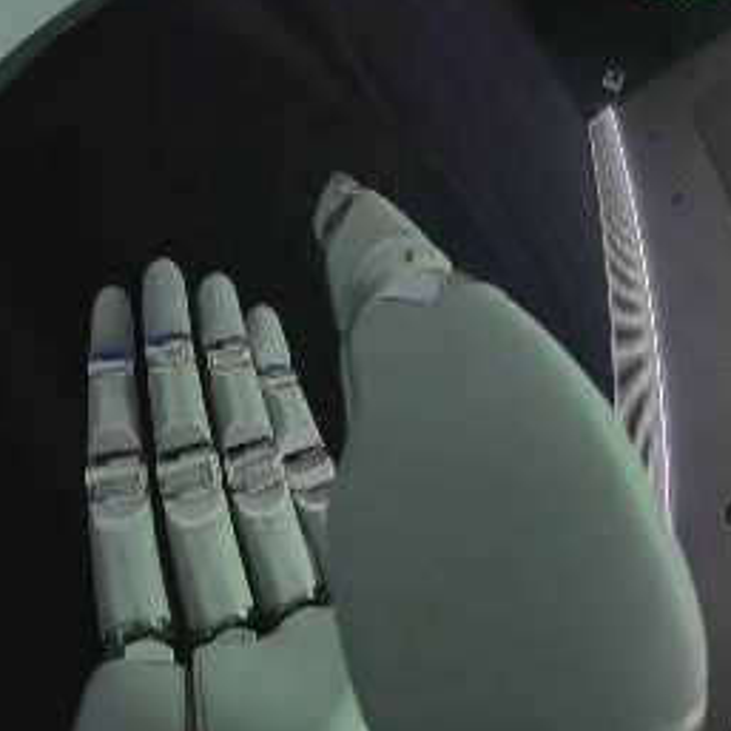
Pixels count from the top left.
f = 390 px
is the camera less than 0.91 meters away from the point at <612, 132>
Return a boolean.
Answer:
False
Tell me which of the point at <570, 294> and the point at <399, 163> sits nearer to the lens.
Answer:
The point at <399, 163>
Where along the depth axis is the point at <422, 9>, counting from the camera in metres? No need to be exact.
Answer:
1.1 meters
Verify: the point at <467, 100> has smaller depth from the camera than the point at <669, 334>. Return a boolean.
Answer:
True
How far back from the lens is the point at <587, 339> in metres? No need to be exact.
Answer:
1.3 meters
